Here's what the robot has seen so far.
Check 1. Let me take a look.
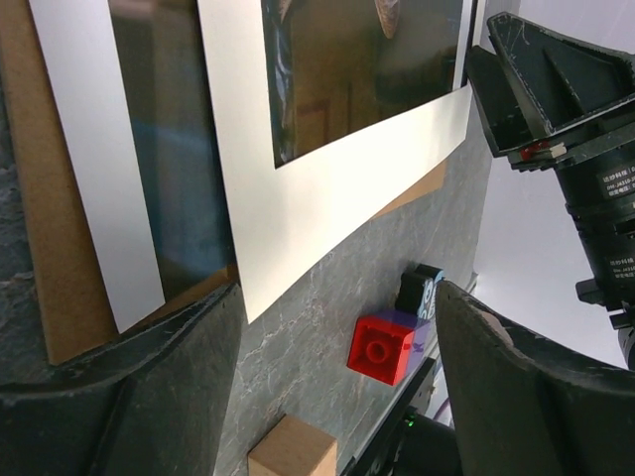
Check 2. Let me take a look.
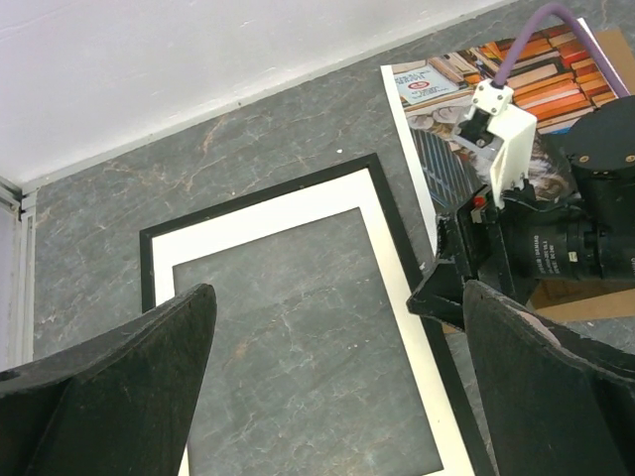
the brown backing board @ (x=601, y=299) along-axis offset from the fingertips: 15.3 centimeters
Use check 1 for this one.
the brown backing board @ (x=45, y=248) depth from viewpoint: 9.3 centimeters
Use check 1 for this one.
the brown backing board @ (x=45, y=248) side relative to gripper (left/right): left
